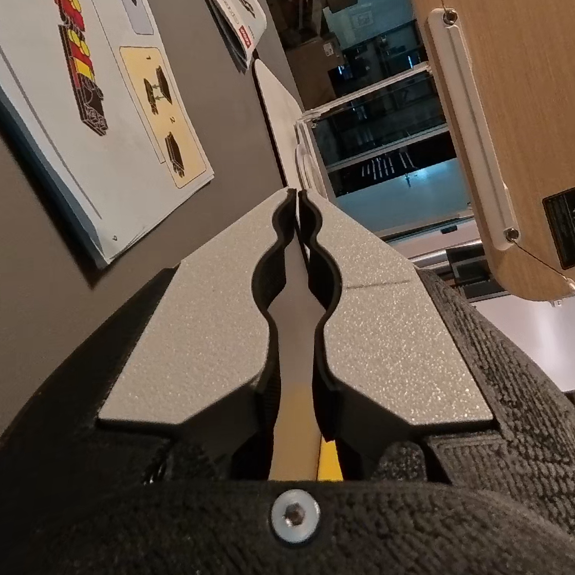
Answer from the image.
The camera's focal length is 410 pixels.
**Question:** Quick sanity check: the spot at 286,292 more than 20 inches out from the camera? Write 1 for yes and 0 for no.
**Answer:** 0

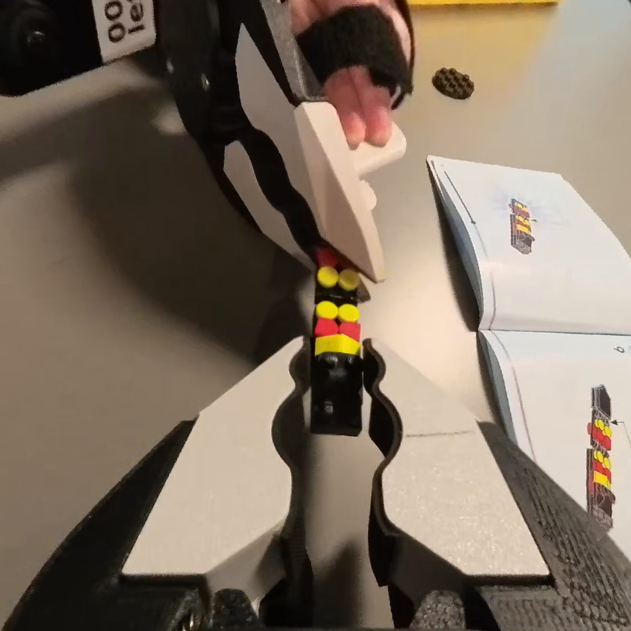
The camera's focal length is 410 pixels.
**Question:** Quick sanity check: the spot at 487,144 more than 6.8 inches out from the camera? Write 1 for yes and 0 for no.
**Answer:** 1

